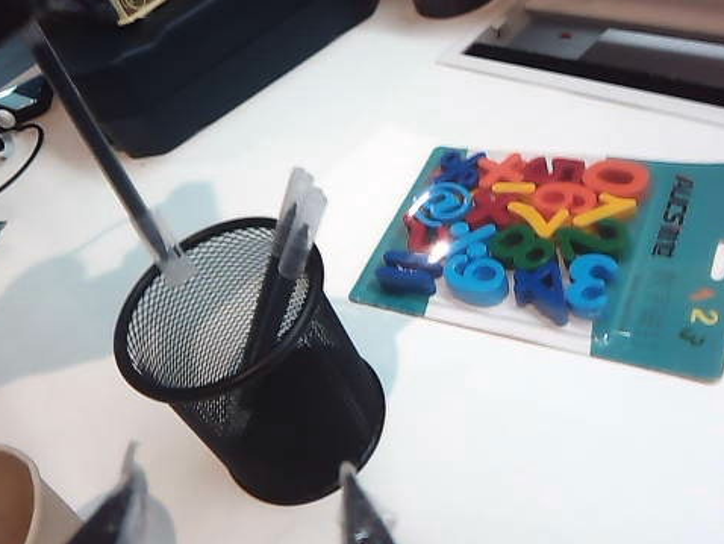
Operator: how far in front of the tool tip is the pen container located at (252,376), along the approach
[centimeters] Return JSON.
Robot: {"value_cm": 11.5}
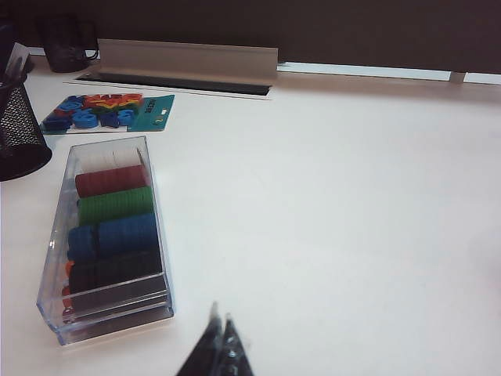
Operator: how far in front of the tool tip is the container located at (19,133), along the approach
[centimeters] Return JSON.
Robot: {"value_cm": 29.6}
